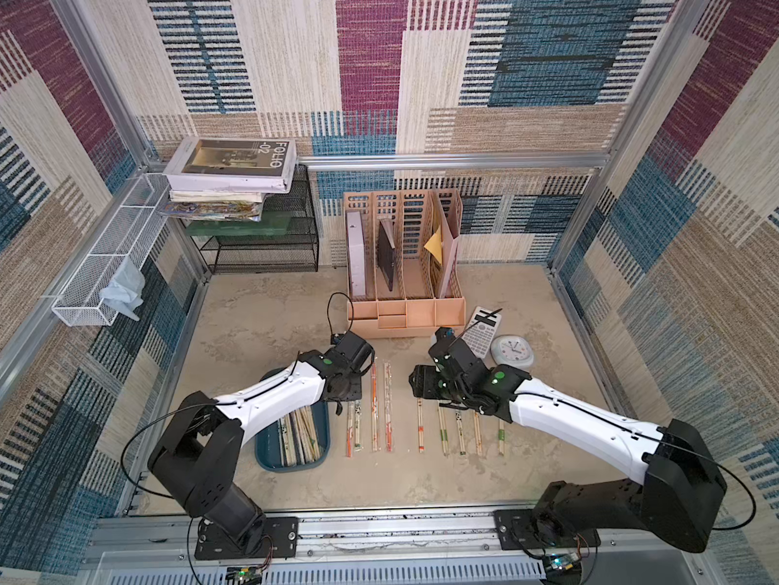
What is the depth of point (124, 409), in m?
0.86
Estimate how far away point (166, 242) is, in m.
1.07
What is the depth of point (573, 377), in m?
0.98
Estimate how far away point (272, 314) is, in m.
1.14
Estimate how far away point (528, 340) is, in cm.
104.5
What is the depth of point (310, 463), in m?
0.83
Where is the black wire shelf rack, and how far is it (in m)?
(298, 251), 1.222 m
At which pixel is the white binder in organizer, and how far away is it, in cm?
(355, 232), 103.9 cm
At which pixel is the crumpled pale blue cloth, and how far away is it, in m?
(124, 292), 0.676 m
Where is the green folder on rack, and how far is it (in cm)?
(272, 224), 103.6 cm
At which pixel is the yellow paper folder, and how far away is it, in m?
(433, 245), 0.915 m
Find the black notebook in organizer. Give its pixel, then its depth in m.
(385, 234), 1.070 m
